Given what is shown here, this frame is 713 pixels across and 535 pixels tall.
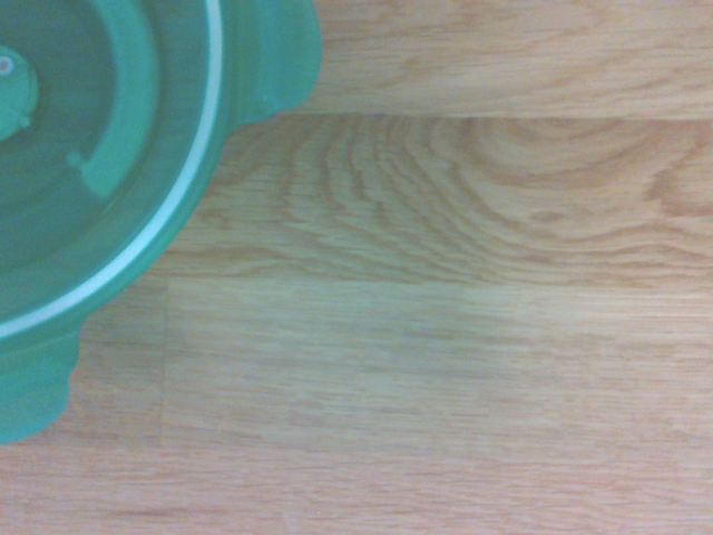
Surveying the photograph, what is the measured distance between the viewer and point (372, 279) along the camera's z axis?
0.671 ft

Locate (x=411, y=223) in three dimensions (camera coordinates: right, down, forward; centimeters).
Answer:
(1.6, -1.1, 20.5)

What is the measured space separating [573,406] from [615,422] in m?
0.013

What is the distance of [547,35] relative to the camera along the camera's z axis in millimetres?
206

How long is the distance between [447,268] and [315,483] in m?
0.075

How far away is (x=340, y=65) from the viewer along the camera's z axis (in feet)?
0.681

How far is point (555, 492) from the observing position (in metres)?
0.200

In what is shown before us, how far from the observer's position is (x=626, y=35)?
0.673 feet

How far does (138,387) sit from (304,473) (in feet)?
0.185

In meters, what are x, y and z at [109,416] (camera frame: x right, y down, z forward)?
(-0.075, 0.047, 0.205)

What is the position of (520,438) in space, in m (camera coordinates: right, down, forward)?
(0.048, 0.052, 0.201)

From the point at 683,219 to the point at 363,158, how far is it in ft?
0.317

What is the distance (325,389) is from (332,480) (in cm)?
2.7

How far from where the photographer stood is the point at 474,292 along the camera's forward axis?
0.667 ft

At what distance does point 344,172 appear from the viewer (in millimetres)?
206

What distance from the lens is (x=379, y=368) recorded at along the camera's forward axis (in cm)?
20.3

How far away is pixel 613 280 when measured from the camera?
0.202 m

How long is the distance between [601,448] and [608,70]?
112 mm
